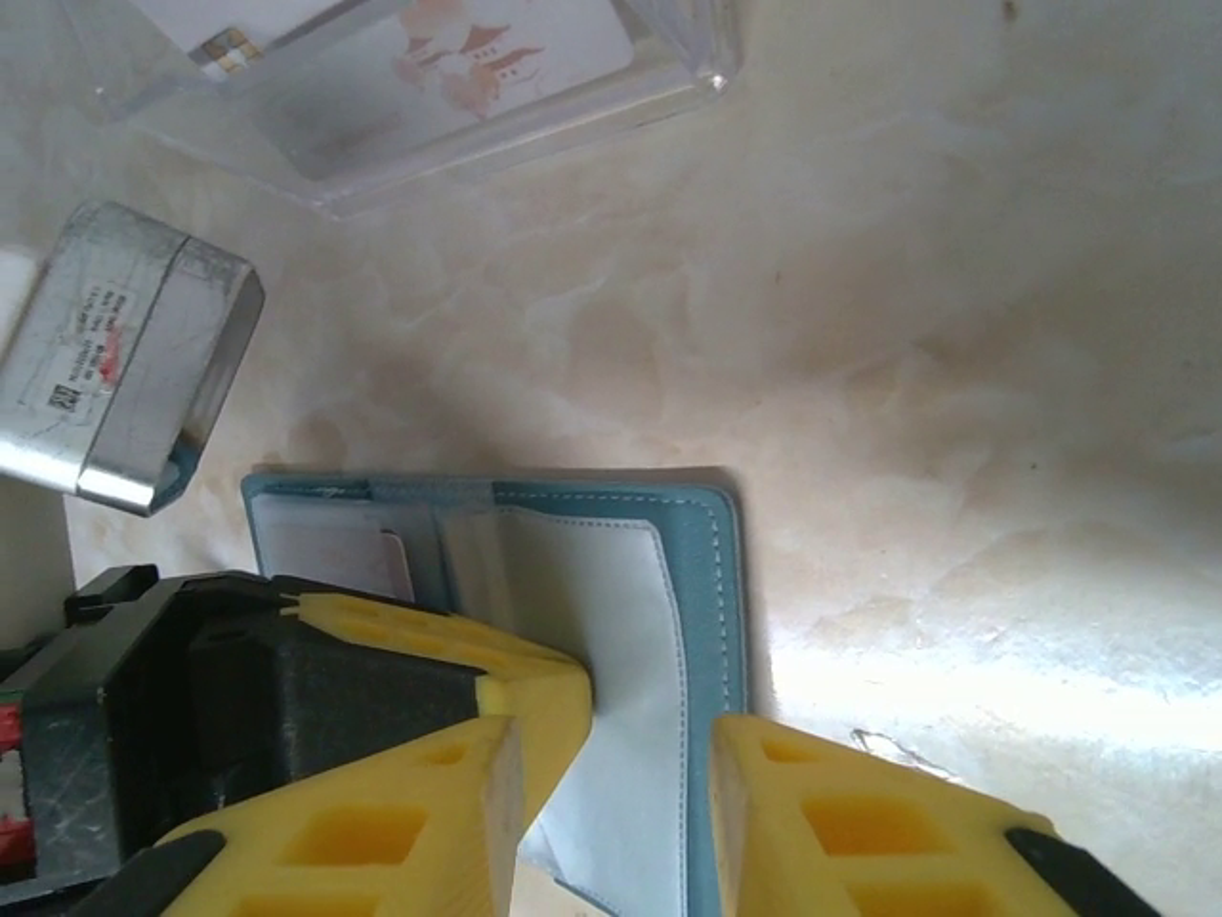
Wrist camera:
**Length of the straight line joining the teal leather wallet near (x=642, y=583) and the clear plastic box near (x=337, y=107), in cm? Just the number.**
12.4

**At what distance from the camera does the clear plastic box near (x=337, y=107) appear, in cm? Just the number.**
16.5

